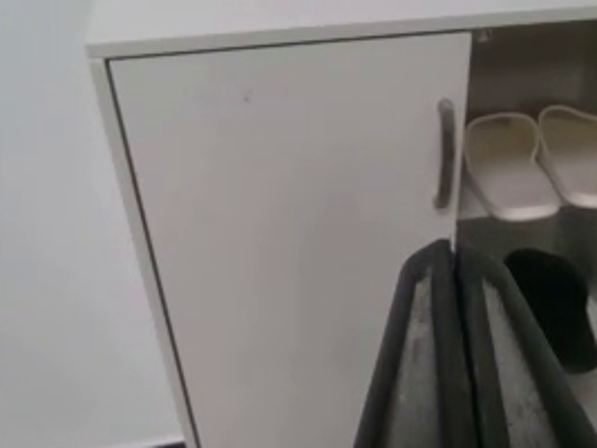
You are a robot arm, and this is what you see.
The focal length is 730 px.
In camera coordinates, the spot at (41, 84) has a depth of 0.759 metres.
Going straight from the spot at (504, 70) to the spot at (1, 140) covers 0.532 metres.
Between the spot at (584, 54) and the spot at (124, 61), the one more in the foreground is the spot at (124, 61).
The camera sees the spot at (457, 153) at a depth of 0.538 metres.
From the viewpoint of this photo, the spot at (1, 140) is 0.785 metres away.
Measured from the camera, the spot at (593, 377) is 0.854 metres away.
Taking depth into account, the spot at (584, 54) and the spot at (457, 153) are 0.379 metres apart.
